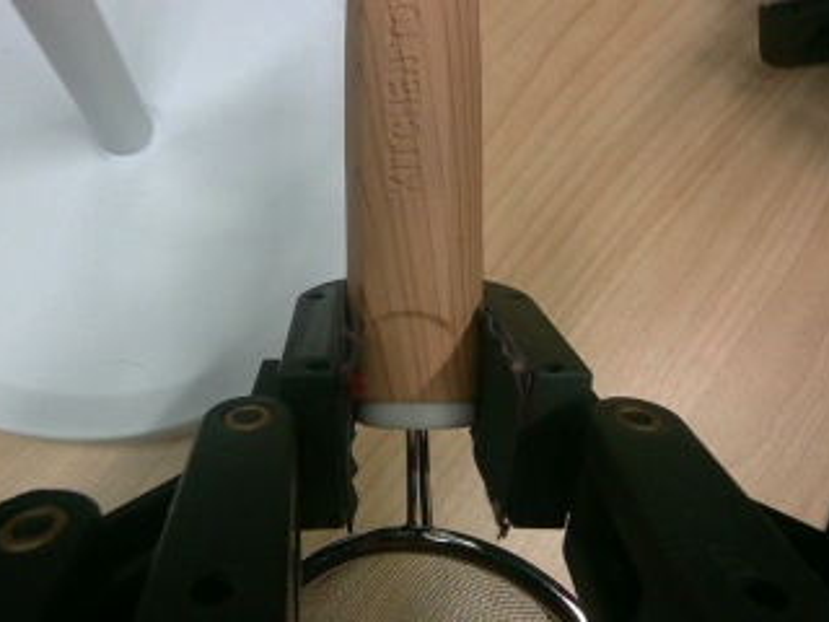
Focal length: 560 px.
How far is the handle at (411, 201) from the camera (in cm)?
9.8
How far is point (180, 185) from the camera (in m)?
0.190
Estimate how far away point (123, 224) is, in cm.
18.5
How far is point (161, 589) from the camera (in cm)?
4.8
